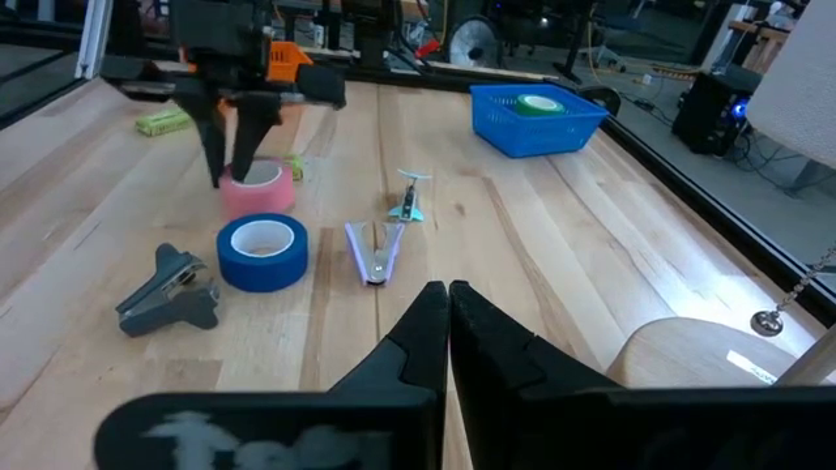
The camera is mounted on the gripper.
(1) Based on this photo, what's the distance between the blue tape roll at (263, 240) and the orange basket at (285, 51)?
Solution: Approximately 346 mm.
